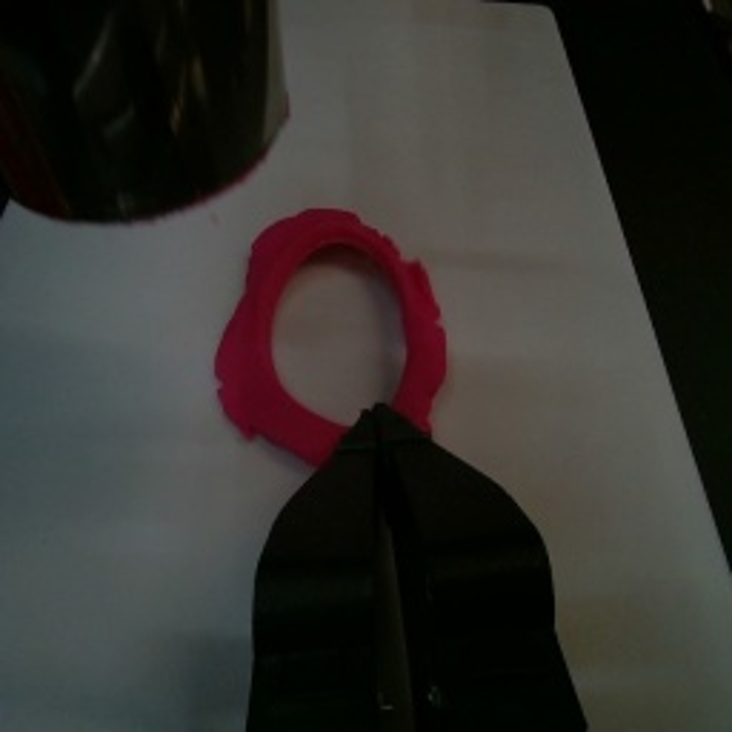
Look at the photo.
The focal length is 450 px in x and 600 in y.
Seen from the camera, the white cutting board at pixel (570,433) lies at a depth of 5.9 inches.
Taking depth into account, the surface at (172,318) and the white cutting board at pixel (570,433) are 5.5 inches apart.
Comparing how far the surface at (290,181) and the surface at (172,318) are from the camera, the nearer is the surface at (172,318).
